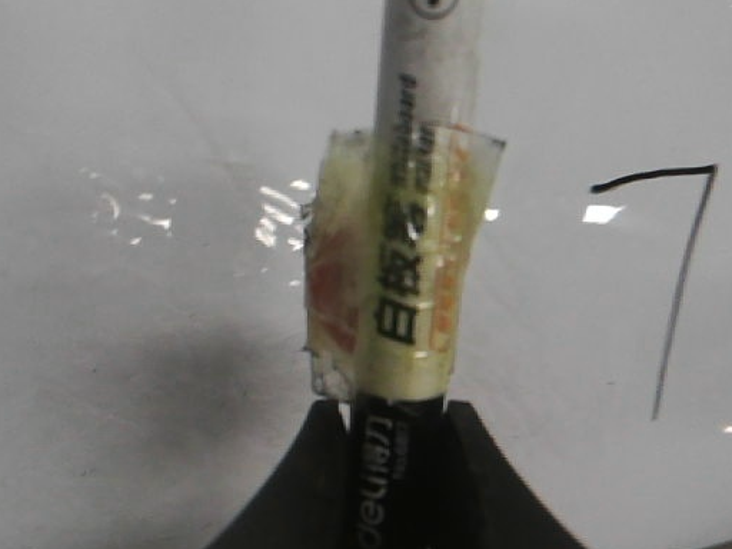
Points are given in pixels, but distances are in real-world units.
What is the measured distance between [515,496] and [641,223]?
0.167 meters

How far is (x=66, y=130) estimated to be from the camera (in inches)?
6.25

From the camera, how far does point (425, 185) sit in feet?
0.312

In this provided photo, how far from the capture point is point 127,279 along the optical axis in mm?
168

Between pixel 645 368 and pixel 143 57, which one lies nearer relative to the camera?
pixel 143 57

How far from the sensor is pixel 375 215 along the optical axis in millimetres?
99

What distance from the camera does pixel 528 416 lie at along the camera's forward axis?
22.0 centimetres

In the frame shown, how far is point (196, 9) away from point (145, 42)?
0.047 feet

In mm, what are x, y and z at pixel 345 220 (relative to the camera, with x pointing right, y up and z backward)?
(-3, 8, -104)

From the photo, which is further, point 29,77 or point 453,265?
point 29,77

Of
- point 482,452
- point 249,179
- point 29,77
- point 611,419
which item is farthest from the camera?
point 611,419

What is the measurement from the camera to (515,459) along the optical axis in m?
0.220

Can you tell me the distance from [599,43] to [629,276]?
7.5 centimetres

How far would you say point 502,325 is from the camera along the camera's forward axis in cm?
21.2

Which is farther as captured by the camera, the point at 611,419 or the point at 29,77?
the point at 611,419

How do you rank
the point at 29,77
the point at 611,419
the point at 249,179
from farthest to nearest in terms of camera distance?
the point at 611,419, the point at 249,179, the point at 29,77

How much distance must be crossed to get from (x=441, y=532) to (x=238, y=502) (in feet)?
0.325

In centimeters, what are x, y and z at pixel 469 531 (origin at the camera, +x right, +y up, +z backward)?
(1.2, -2.9, -8.1)

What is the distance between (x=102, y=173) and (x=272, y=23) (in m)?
0.054

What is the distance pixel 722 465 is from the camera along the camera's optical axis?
0.260 metres

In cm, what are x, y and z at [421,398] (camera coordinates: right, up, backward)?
(0.8, -1.8, -10.1)

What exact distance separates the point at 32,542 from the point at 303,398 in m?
0.070

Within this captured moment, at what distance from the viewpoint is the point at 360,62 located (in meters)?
0.183
